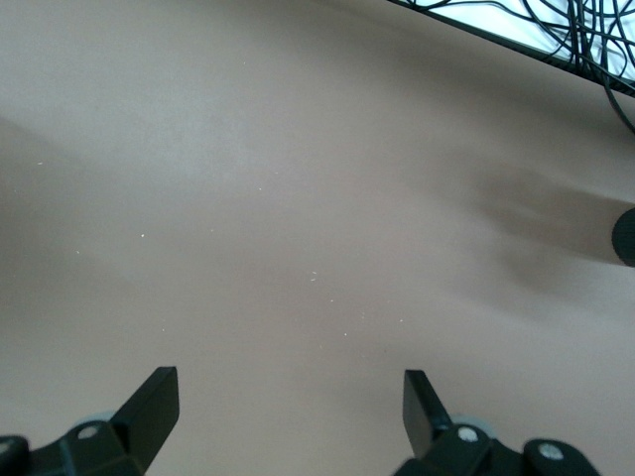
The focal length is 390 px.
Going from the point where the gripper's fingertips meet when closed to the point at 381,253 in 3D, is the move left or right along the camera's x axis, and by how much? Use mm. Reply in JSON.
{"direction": "right", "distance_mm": 103}

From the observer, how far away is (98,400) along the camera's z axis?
1.922 feet

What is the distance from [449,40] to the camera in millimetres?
568

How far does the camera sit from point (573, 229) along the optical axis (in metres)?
0.578

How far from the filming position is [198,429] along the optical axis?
0.588m

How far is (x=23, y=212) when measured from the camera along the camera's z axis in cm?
57.5

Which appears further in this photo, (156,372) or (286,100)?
(286,100)

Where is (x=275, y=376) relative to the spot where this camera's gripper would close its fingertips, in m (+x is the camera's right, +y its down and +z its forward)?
(-0.057, 0.149, 0.421)

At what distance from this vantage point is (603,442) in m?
0.589

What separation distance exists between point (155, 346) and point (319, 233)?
12.00 inches

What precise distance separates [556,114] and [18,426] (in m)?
0.948

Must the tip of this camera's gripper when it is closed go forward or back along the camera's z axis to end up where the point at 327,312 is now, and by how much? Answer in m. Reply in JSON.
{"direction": "forward", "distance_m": 0.418}

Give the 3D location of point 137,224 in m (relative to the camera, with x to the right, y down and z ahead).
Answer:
(-0.275, -0.023, 0.576)

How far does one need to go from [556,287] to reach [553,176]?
169 millimetres

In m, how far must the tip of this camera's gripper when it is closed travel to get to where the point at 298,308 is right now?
0.420

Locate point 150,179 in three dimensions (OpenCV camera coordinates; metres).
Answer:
(-0.255, -0.090, 0.574)

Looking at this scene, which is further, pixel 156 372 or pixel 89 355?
pixel 89 355

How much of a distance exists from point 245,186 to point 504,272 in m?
0.412

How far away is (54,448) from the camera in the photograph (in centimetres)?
10.4

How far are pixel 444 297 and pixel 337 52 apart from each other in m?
0.403

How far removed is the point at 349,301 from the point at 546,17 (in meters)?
0.518

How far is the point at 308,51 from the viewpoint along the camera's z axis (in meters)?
0.568

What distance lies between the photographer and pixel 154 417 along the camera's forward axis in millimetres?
129

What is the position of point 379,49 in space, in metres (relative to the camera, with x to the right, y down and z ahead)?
(0.089, -0.284, 0.569)

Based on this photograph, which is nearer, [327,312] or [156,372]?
[156,372]
